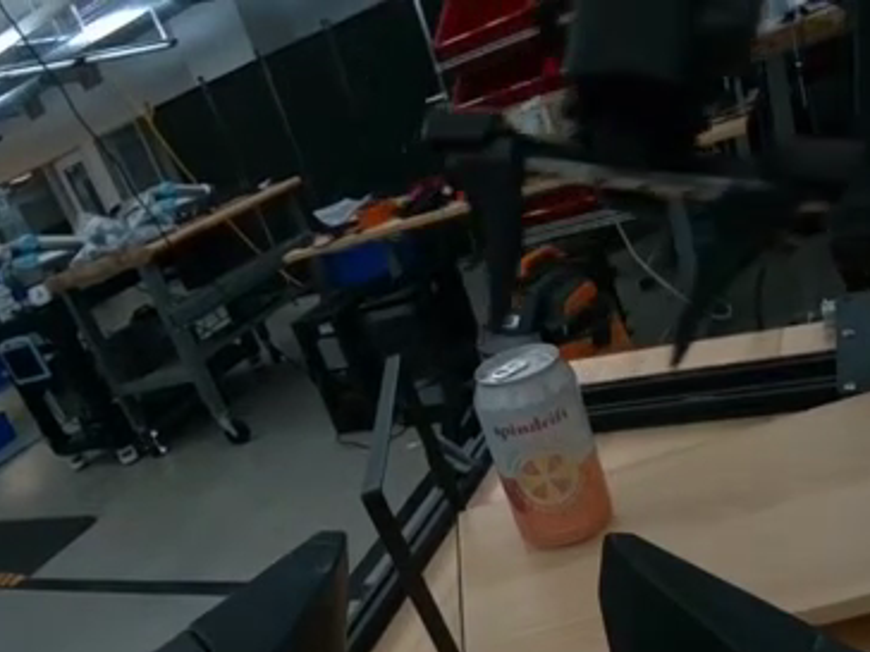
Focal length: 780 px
Along the tool axis, the pale peach can sits beyond the tool tip by 0.34 metres.
Relative to the end effector, the pale peach can falls on the right.
